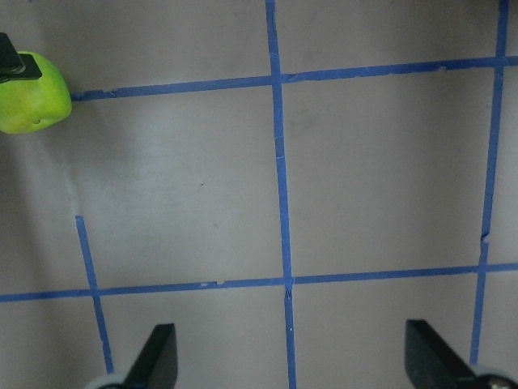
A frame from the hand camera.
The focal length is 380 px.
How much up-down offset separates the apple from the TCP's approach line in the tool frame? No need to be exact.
12cm up.
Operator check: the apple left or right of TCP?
Left.
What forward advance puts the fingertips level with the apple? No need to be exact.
~21cm.
